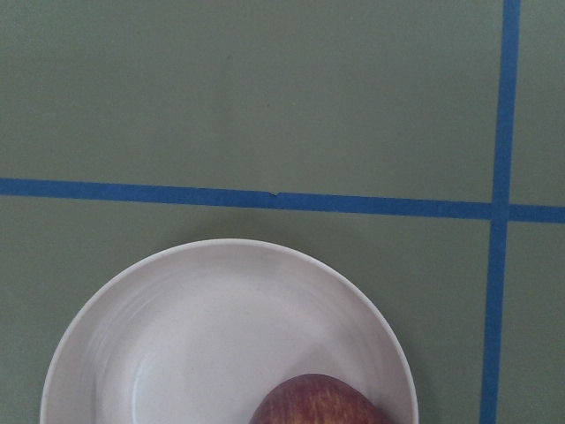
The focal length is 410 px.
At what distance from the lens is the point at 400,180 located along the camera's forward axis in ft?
0.787

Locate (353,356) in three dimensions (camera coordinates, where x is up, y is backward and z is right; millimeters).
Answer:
(-82, -236, 41)

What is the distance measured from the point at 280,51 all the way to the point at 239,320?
0.515ft

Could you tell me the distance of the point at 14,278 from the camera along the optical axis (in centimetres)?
24.0

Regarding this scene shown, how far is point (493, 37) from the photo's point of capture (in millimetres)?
238

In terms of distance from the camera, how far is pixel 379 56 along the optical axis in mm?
238

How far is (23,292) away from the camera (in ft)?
0.787

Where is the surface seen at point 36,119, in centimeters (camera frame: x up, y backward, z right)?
(5.5, -23.8, -14.3)

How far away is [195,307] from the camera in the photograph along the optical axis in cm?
23.6

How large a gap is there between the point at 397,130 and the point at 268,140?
0.075m

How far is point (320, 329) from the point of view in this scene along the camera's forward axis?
0.774 ft

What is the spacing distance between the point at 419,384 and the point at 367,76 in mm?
184

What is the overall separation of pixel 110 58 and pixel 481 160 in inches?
8.81

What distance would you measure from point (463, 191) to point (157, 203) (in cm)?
17.9

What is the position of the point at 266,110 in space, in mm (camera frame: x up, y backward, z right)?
(60, -238, -10)

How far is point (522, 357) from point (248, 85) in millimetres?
228

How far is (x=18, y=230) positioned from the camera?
23.9 cm

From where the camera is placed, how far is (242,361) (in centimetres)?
23.7
